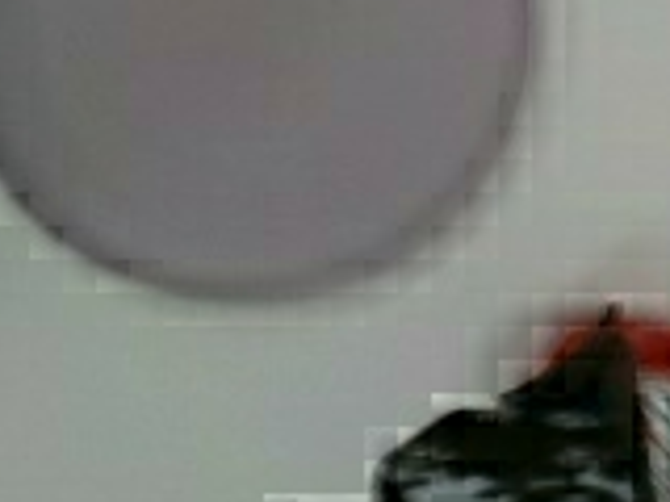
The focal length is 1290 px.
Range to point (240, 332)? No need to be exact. around 62 cm
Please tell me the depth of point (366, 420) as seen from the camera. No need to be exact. around 61 cm
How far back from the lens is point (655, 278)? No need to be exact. around 59 cm
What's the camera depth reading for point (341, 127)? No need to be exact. around 57 cm
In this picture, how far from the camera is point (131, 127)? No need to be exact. around 57 cm
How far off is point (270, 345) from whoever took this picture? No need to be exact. around 62 cm
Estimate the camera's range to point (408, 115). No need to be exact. around 57 cm
